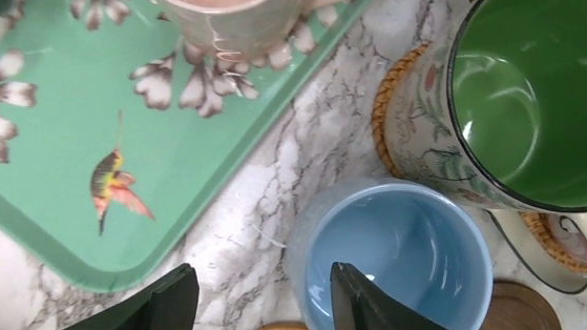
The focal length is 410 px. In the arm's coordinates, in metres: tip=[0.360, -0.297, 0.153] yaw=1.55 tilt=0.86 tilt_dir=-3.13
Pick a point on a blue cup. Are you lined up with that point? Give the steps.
Blue cup: at (409, 239)
Where the gripper would land if lowered vertically: (277, 245)
Error right in the picture ~ 0.087 m
Error up in the picture ~ 0.005 m
Picture right, in the arm's axes = (cos(yaw), sin(yaw)) = (cos(1.55), sin(1.55)) = (0.021, 1.000)
Picture up, in the arm's axes = (-sin(yaw), cos(yaw)) = (-1.000, 0.021)
Move = error right * picture right + error up * picture up = 0.087 * (0.021, 1.000) + 0.005 * (-1.000, 0.021) = (-0.003, 0.087) m
Target = tip + move = (0.360, -0.297) + (-0.003, 0.087) = (0.357, -0.210) m
Distance to move = sqrt((-0.003)**2 + 0.087**2) = 0.087 m
Lined up (within 0.02 m)? 0.087 >= 0.02, so no
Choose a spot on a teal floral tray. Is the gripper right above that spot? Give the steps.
Teal floral tray: at (96, 131)
Where the gripper would land if lowered vertically: (277, 245)
Error right in the picture ~ -0.122 m
Error up in the picture ~ 0.078 m
Picture right, in the arm's axes = (cos(yaw), sin(yaw)) = (cos(1.55), sin(1.55)) = (0.021, 1.000)
Picture up, in the arm's axes = (-sin(yaw), cos(yaw)) = (-1.000, 0.021)
Move = error right * picture right + error up * picture up = -0.122 * (0.021, 1.000) + 0.078 * (-1.000, 0.021) = (-0.081, -0.120) m
Target = tip + move = (0.360, -0.297) + (-0.081, -0.120) = (0.279, -0.417) m
Distance to move = sqrt((-0.081)**2 + (-0.120)**2) = 0.145 m
Lined up (within 0.02 m)? 0.145 >= 0.02, so no
